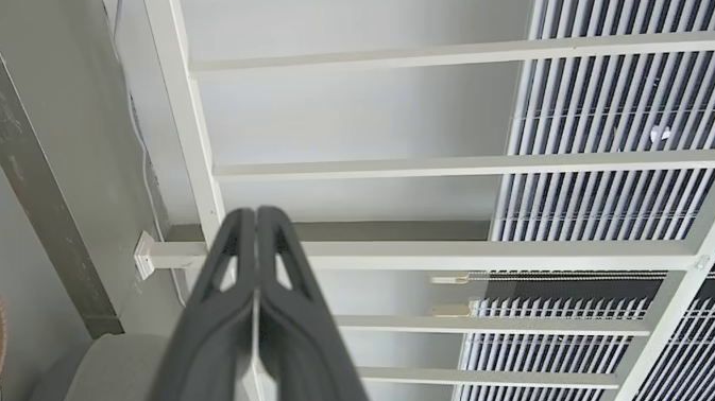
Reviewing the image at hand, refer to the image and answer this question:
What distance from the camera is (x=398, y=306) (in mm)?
1333

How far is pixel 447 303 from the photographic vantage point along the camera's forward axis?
132.3cm

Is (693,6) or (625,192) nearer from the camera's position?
(693,6)

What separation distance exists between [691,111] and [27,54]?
1001 mm

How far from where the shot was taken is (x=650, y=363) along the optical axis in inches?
42.86

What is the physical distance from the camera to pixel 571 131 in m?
0.954

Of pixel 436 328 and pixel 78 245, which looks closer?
pixel 78 245

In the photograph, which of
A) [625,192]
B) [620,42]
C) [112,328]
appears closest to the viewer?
[620,42]

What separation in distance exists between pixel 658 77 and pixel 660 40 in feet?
0.567

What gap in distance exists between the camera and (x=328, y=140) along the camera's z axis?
3.655 feet

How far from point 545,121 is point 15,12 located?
2.700 ft

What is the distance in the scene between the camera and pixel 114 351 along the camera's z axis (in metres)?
0.685

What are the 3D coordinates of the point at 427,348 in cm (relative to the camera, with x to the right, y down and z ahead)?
(16.9, 37.2, 137.4)

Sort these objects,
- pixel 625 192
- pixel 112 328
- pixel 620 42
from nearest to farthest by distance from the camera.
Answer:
pixel 620 42, pixel 112 328, pixel 625 192

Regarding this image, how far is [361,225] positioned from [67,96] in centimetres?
73.2

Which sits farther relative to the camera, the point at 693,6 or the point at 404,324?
the point at 404,324

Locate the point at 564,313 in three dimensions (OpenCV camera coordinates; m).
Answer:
(0.435, 0.243, 1.237)

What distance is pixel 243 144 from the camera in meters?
1.107

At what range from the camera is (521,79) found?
89.2cm

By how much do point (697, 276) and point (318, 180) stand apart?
2.257ft

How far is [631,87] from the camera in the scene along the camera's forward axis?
903 millimetres

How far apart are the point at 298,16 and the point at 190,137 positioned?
0.323 metres

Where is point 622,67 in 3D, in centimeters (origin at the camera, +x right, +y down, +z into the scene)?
(39.0, -20.2, 87.4)
